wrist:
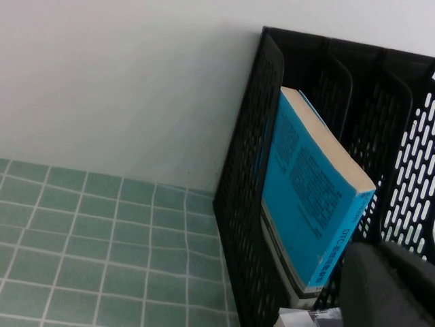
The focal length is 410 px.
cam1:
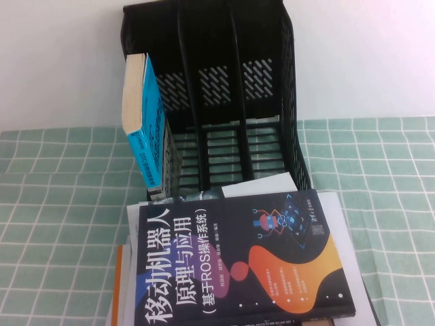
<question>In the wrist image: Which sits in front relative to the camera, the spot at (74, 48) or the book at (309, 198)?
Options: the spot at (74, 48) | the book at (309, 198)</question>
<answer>the book at (309, 198)</answer>
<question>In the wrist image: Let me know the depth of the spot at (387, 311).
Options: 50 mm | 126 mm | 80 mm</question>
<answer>80 mm</answer>
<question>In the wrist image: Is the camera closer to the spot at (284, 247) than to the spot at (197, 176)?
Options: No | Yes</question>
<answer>Yes</answer>
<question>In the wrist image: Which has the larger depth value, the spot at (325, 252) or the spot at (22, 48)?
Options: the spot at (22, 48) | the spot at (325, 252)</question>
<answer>the spot at (22, 48)</answer>
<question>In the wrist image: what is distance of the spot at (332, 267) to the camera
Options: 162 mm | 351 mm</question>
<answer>351 mm</answer>
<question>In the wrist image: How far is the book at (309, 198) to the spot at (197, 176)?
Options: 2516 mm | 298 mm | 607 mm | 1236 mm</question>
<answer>298 mm</answer>
